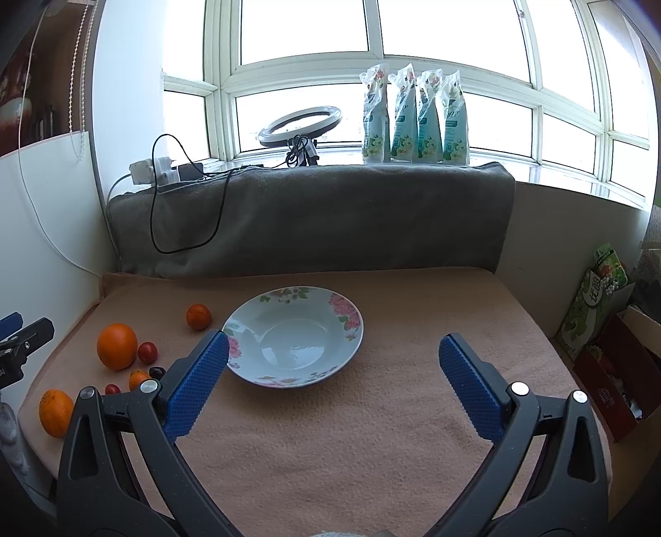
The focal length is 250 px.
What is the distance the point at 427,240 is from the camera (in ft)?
1.33

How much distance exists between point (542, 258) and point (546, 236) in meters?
0.06

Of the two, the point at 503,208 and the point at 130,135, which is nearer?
the point at 503,208

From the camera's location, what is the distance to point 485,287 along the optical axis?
37.8 cm

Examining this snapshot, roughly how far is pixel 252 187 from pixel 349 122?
855 millimetres

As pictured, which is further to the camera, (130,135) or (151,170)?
(130,135)

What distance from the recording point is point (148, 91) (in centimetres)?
46.7

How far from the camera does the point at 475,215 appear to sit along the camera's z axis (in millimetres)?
374

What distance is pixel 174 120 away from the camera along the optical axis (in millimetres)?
718

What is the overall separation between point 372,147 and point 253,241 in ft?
1.05

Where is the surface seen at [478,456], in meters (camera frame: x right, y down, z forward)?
(0.133, 0.177, 0.150)

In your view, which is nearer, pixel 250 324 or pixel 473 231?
pixel 250 324

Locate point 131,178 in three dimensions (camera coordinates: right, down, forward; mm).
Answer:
(-473, -194, 440)

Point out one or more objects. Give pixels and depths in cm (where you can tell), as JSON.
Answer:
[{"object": "worktop", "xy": [372, 434], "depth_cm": 19.4}, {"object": "grey folded blanket", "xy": [310, 215], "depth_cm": 38.4}, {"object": "black cable", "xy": [153, 204]}, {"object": "flowered bowl", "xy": [347, 325], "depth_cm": 31.1}]

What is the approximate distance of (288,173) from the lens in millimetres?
371

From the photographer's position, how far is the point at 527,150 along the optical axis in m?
0.98

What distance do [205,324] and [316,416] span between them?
0.718ft

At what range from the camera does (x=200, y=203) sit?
381mm
